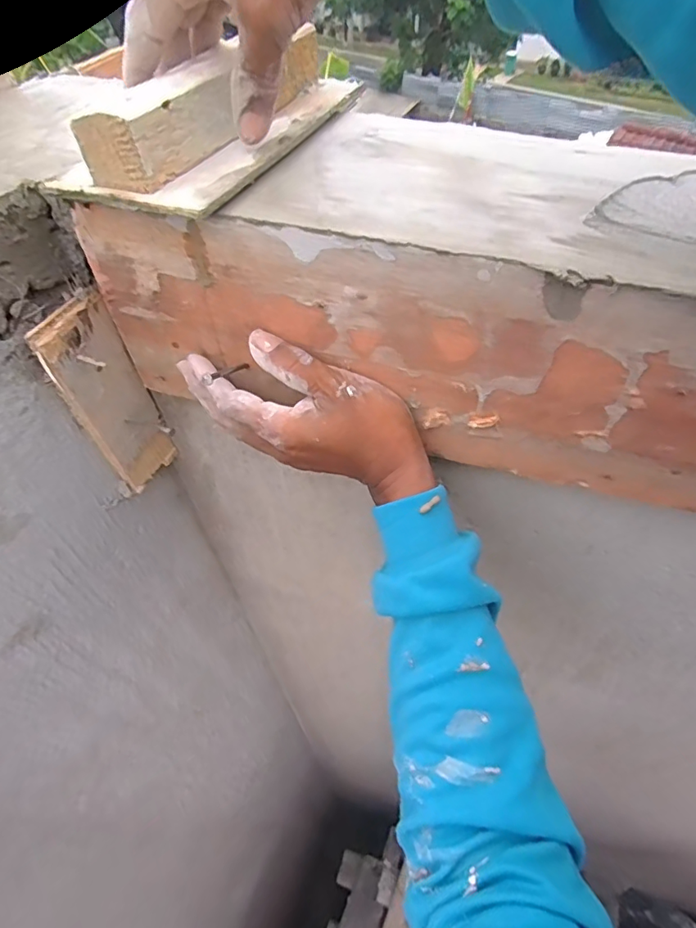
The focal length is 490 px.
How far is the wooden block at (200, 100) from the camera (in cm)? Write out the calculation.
Opposite edges: (87, 168), (315, 39)
True span: about 15.4 cm
Span in the image = sqrt((315 - 87)^2 + (168 - 39)^2) = 262 px
Depth = focal length * true span / span in the image = 490 * 15.4 / 262 = 28.8 cm
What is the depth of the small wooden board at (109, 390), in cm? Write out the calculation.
Opposite edges: (56, 310), (160, 470)
True span: about 14.7 cm
Span in the image = sqrt((160 - 56)^2 + (470 - 310)^2) = 191 px
Depth = focal length * true span / span in the image = 490 * 14.7 / 191 = 37.7 cm
